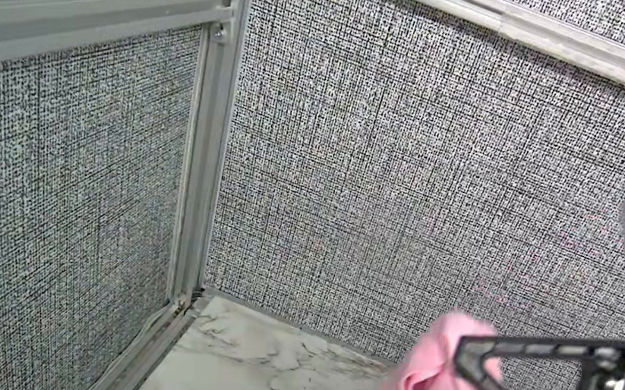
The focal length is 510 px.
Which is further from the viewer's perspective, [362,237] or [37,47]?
[362,237]

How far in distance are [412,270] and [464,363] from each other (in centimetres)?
48.7

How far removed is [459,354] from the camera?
0.240 m

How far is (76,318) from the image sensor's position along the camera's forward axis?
56.9cm

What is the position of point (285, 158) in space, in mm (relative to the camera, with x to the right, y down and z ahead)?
(-32, -43, 713)

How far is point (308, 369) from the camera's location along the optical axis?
684 millimetres

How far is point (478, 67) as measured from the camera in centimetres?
60.2

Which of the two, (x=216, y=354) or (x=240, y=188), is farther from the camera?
(x=240, y=188)

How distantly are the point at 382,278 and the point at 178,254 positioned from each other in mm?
305

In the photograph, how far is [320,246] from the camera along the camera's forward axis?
74.6 centimetres

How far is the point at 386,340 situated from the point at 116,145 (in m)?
0.465

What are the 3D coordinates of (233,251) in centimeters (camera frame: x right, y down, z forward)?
(-11.5, 8.5, 78.9)

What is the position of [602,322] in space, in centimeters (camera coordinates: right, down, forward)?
(40.8, 16.7, 66.6)

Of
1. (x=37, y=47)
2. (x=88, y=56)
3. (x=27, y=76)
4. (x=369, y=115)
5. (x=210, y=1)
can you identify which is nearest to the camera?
(x=37, y=47)

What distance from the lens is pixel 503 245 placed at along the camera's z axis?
2.194ft

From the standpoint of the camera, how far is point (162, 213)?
2.292 ft

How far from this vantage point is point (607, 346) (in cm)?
21.2

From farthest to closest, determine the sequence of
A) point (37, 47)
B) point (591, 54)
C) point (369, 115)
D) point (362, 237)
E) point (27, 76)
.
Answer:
point (362, 237) → point (369, 115) → point (591, 54) → point (27, 76) → point (37, 47)

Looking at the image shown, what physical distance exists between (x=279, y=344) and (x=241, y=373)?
3.08 inches

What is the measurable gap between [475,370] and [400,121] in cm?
44.8

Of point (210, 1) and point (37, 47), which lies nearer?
point (37, 47)

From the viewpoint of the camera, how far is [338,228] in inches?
28.67

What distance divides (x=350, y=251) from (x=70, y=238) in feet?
1.204
